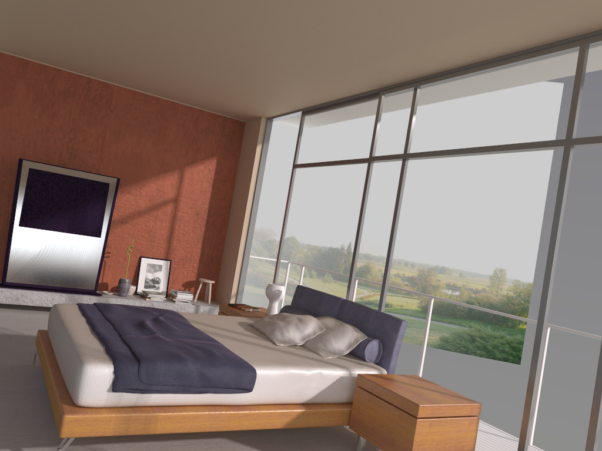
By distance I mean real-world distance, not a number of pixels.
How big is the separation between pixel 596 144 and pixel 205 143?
225 inches

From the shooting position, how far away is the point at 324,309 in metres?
4.99

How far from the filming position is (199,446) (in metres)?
3.37

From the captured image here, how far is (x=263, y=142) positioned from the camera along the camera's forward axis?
7.80 m

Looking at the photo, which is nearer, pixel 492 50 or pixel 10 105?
pixel 492 50

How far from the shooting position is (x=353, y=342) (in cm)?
416

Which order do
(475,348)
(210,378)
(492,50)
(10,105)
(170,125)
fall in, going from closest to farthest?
(210,378) < (492,50) < (10,105) < (170,125) < (475,348)

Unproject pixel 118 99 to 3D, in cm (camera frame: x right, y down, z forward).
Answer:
(-255, -176, 730)

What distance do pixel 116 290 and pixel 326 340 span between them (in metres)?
4.31

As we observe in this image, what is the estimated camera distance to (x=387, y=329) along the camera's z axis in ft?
13.8

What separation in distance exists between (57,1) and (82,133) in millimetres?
2696

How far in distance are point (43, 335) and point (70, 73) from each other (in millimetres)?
4112

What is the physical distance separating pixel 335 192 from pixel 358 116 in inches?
700

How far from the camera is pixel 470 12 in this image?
3563mm

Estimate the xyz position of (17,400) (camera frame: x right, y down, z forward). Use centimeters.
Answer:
(-197, 122, 362)

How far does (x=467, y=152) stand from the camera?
4351mm

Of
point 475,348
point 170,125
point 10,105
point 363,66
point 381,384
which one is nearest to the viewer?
point 381,384

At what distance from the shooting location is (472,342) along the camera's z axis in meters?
23.3

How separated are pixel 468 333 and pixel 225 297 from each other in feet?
59.4

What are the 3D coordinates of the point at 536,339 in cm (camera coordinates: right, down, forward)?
(161, 78, 355)

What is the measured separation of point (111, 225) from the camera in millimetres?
7345

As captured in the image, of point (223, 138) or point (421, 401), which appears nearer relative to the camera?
point (421, 401)

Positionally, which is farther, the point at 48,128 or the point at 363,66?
the point at 48,128
